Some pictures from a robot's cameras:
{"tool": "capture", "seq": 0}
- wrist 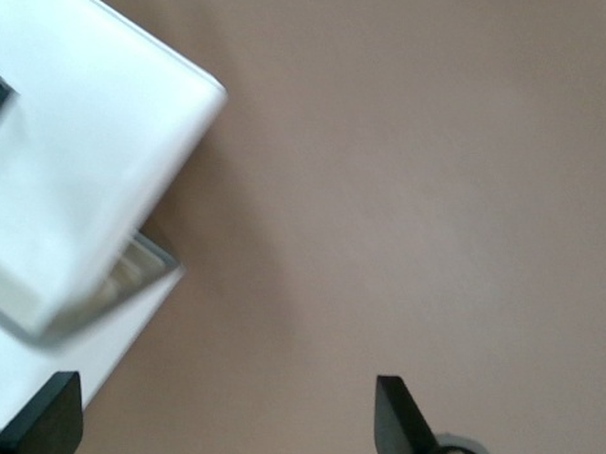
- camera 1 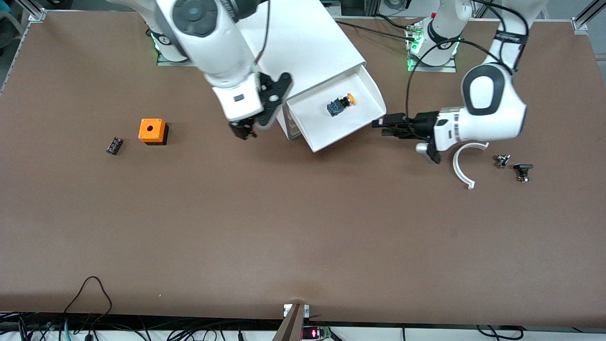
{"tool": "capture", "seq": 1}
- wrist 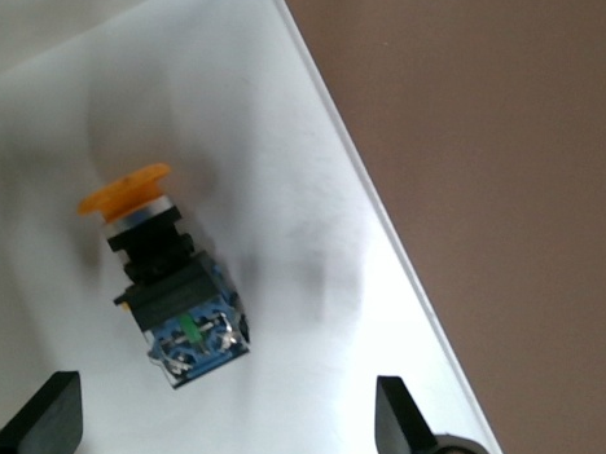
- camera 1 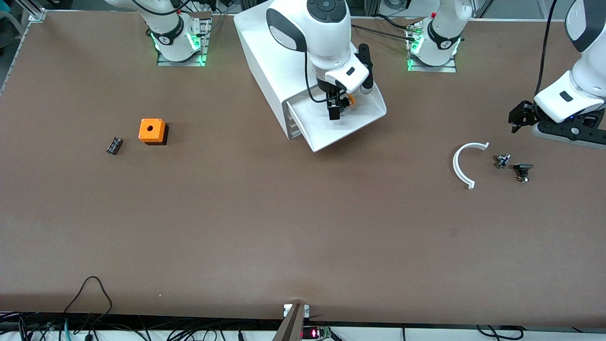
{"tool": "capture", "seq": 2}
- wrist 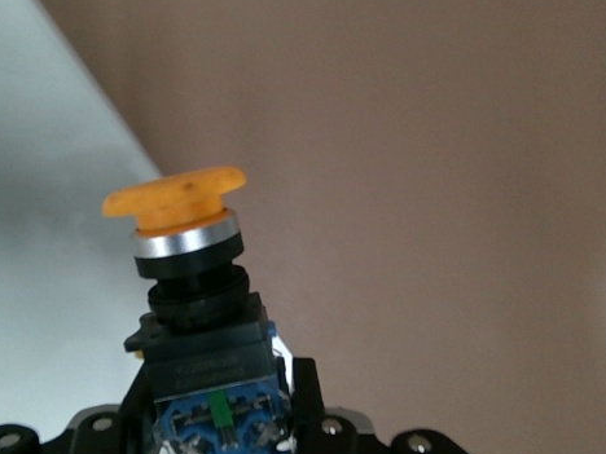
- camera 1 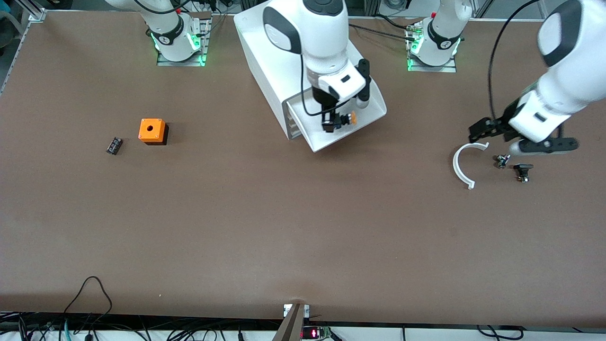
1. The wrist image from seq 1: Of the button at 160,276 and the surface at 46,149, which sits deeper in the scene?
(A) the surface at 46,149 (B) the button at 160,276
(A)
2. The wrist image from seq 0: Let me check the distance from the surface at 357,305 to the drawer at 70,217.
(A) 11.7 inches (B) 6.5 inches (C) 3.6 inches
(A)
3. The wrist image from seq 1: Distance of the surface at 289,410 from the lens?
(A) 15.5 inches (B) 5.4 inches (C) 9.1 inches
(C)
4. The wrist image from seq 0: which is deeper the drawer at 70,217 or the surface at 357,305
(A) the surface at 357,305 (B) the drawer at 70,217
(A)
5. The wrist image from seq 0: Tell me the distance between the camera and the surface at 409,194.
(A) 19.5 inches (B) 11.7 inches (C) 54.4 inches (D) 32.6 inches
(A)
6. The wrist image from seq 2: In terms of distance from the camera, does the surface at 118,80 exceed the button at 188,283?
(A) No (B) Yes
(B)
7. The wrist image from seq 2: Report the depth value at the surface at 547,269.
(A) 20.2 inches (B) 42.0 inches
(A)
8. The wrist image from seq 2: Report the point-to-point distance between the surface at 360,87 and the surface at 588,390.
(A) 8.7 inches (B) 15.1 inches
(B)
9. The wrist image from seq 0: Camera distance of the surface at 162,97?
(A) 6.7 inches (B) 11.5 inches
(B)
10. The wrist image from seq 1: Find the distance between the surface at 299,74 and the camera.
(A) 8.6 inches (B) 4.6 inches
(A)
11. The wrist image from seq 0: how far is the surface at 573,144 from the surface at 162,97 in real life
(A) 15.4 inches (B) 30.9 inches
(A)
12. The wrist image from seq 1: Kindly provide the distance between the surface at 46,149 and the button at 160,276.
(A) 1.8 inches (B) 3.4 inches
(B)
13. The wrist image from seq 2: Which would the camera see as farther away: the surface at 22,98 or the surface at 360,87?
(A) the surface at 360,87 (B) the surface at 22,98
(A)
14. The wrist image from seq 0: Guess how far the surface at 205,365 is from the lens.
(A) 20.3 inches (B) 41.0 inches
(A)
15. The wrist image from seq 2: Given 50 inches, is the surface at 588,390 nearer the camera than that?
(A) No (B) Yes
(B)
